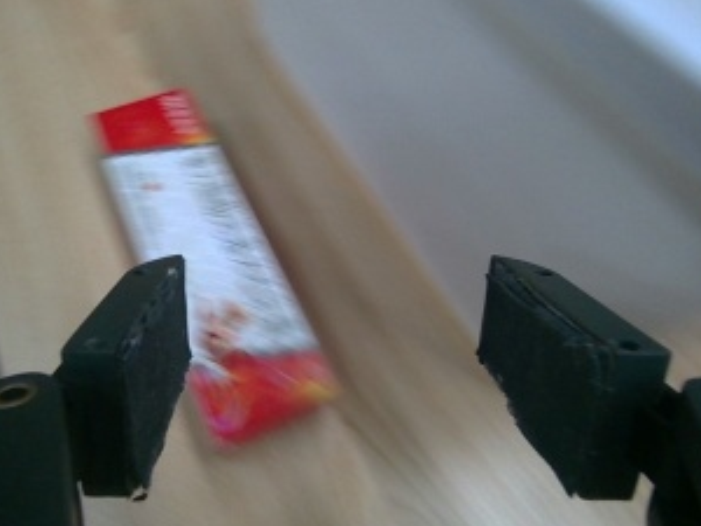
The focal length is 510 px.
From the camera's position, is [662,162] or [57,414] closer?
[57,414]

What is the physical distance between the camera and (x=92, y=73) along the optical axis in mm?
235

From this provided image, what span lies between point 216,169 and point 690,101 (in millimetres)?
156

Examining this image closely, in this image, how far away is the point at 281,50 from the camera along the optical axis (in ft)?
0.80

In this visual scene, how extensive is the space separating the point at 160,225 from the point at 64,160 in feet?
0.23

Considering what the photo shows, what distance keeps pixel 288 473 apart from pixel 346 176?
4.80 inches

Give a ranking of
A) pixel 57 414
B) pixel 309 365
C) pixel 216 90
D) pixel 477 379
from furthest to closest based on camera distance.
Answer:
pixel 216 90 → pixel 477 379 → pixel 309 365 → pixel 57 414

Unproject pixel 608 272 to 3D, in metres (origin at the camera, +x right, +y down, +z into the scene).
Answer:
(0.054, 0.002, 0.113)

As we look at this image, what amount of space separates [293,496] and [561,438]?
109 mm

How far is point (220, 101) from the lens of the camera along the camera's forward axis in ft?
0.77

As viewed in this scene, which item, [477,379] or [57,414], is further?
[477,379]

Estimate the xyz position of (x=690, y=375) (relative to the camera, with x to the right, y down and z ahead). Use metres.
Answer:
(0.121, 0.040, 0.197)

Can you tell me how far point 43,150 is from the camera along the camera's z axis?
0.21 meters

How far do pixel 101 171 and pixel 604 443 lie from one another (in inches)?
8.19

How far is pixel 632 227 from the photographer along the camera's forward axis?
107mm

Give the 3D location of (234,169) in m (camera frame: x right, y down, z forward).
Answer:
(-0.051, -0.041, 0.218)

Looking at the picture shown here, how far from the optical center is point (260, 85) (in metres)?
0.24

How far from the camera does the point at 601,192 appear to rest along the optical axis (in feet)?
0.36

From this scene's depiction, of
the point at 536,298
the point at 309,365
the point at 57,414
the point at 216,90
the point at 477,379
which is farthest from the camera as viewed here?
the point at 216,90

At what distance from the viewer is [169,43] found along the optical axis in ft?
0.82

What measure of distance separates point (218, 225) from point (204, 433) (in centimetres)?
7.3

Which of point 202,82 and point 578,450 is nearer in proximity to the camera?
point 578,450

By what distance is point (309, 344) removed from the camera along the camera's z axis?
16.3cm
